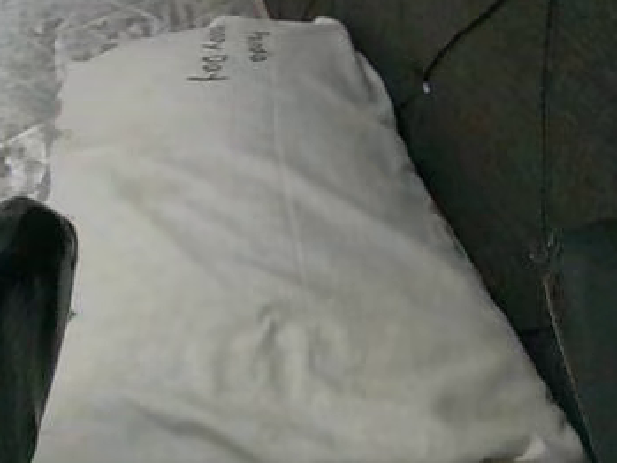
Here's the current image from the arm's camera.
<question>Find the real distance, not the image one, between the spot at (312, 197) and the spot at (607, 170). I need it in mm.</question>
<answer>176 mm</answer>
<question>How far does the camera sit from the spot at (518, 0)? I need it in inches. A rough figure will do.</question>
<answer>18 in</answer>
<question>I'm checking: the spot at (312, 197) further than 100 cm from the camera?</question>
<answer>no</answer>
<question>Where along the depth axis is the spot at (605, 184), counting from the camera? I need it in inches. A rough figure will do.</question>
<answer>16 in</answer>
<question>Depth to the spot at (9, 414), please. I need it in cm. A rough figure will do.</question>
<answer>8 cm</answer>
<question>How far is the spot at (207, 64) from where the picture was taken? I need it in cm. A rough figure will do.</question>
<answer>61 cm</answer>
